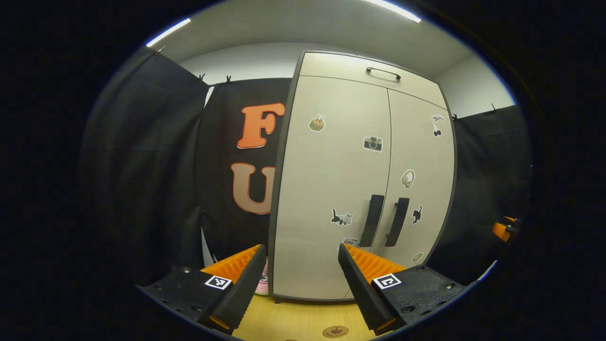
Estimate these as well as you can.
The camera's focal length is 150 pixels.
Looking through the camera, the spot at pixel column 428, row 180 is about 345 millimeters away.
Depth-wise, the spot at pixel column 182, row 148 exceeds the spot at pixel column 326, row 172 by 293 millimeters.
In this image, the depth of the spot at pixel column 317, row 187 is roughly 362 millimeters.
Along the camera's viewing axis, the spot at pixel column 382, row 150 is 358 millimeters out.
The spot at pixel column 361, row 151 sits 361 millimeters from the camera.
